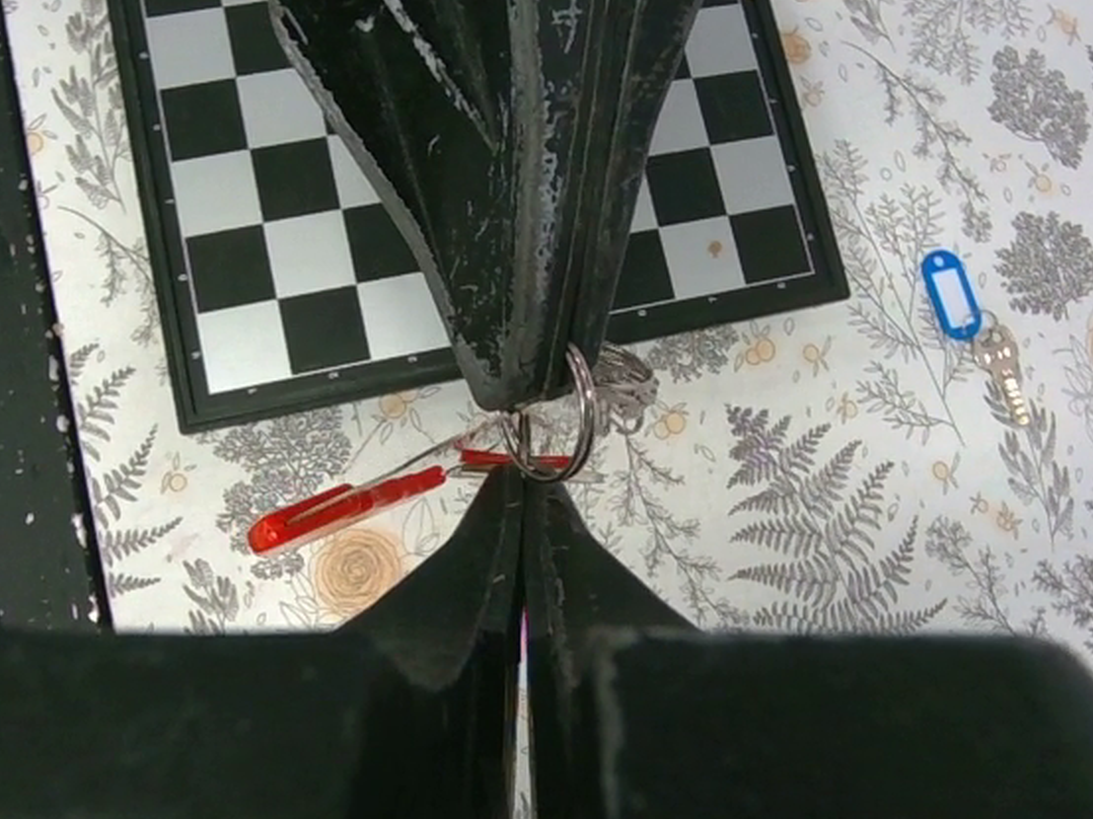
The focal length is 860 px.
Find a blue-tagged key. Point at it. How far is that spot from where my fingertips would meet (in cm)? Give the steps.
Where the fingertips would meet: pixel (524, 484), depth ≈ 14.9 cm
Blue-tagged key: pixel (959, 314), depth ≈ 43.9 cm
Ahead = object depth - fingertip depth = 43.9 - 14.9 = 29.0 cm
Right of the fingertips ≈ 22.4 cm
Down from the fingertips ≈ -5.1 cm
Straight-line distance = √(ahead² + right² + down²) = √(29.0² + 22.4² + (-5.1)²) = 37.0 cm
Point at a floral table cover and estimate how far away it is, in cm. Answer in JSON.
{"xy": [1070, 117], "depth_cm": 46.7}
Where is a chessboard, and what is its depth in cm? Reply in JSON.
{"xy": [302, 324], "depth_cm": 37.9}
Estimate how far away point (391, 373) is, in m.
0.381
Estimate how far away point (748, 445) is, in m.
0.418
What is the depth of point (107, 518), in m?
0.378
